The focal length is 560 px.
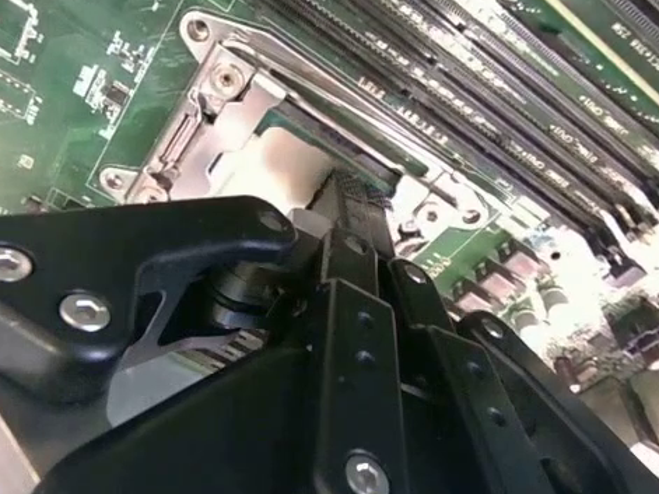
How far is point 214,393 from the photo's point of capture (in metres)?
0.073

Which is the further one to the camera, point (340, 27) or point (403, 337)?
point (340, 27)

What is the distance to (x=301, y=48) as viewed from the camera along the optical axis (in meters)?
0.140

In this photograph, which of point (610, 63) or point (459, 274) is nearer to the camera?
point (610, 63)

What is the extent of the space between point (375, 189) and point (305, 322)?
68 millimetres

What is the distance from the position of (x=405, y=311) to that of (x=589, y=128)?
3.15 inches

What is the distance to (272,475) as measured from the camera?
2.57 inches

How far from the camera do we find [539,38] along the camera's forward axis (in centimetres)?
13.6

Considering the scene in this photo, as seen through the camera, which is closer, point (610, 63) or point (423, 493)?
point (423, 493)

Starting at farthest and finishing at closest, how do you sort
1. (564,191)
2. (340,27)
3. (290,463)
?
(564,191) > (340,27) > (290,463)

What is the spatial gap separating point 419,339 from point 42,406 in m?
0.062

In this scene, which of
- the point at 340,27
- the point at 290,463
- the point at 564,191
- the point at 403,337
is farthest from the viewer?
the point at 564,191

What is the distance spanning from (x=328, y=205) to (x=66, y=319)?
0.286ft

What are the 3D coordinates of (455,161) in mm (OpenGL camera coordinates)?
(36, 24, -158)

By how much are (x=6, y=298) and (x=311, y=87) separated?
0.326 ft

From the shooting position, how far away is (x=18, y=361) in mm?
65

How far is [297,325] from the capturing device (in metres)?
0.102

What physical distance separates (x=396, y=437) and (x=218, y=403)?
0.023m

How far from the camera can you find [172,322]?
10.2 centimetres

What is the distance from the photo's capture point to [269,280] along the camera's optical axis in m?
0.108

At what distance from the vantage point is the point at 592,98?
0.473 feet

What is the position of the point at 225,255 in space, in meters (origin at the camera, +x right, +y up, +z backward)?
(-0.018, -0.001, -0.098)

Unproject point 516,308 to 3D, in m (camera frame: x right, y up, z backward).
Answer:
(0.064, -0.021, -0.191)
